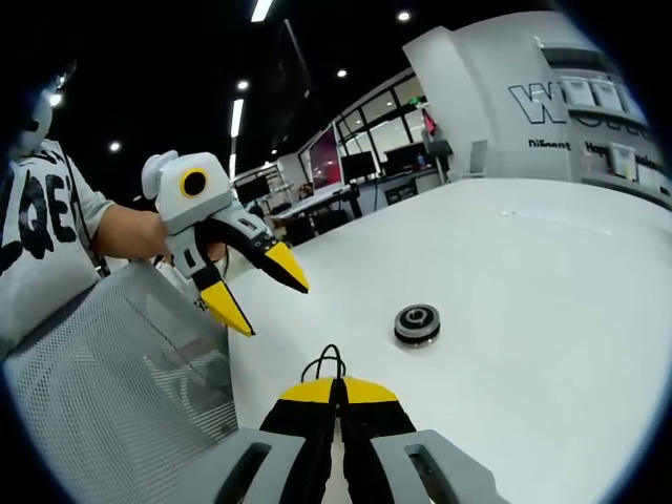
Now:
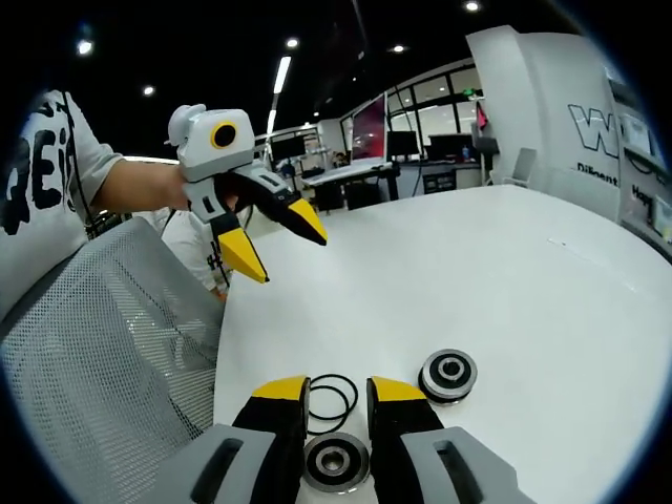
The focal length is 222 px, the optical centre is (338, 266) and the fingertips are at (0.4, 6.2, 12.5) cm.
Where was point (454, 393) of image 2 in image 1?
[422, 332]
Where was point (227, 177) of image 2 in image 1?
[207, 225]
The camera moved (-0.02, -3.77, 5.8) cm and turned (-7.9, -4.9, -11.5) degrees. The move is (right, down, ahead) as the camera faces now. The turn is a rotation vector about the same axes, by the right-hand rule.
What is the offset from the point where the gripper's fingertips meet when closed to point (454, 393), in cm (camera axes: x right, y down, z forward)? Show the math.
Same point in image 1: (422, 332)
Lens distortion: too large to triangulate
Depth ≈ 11.3 cm
Right of the camera ≈ 7.6 cm
Down from the camera ≈ 8.3 cm
From the fingertips = (right, down, depth) − fingertips = (7.6, 8.3, 11.3) − (0.4, 6.2, 12.5) = (7.2, 2.1, -1.2) cm
Would closing now pinch that exact spot? no
